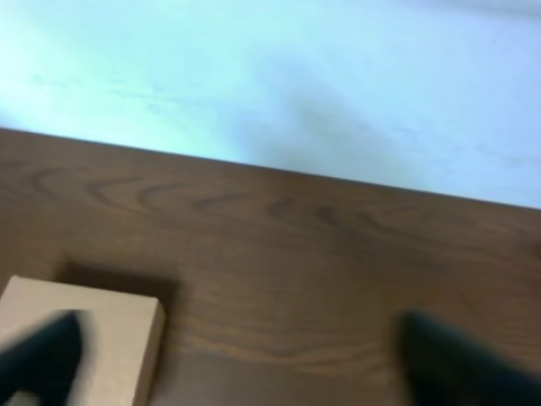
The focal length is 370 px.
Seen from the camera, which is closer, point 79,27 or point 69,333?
point 69,333

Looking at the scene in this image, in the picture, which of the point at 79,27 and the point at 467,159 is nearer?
the point at 79,27

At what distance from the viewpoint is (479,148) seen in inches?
24.40

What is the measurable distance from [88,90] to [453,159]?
0.624 m

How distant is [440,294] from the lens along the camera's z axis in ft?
2.068

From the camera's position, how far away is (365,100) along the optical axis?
555 mm

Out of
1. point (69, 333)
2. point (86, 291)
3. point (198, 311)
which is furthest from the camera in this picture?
point (198, 311)

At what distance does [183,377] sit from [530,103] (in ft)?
2.035

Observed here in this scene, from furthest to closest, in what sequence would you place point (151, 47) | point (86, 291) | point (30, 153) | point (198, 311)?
point (30, 153)
point (198, 311)
point (151, 47)
point (86, 291)

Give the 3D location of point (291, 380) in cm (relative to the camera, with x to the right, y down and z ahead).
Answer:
(2.9, 25.6, 53.1)

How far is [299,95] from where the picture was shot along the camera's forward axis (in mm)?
556

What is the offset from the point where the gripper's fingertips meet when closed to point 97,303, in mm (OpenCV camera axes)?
(-213, 95, 355)

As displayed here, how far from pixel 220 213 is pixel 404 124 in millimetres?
336

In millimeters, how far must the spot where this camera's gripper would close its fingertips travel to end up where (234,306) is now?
497

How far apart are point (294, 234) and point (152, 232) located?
9.73 inches

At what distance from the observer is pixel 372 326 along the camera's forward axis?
58.7 centimetres

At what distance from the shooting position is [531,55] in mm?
474

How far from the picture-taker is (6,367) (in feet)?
0.196

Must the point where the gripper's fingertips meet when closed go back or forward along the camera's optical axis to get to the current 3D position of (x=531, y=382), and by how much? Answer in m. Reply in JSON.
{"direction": "back", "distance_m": 0.034}

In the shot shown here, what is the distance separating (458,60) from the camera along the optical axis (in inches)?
19.13

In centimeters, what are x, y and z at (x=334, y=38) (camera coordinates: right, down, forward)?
(8.0, -20.9, 47.2)

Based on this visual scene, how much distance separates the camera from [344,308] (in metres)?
0.595

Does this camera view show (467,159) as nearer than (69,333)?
No

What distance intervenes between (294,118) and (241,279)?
0.274 metres

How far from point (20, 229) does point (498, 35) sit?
749mm

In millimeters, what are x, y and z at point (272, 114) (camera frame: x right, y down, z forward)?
(1, -143, 593)

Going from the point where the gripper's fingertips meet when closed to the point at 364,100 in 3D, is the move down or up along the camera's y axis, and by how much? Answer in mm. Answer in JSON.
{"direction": "up", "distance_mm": 186}
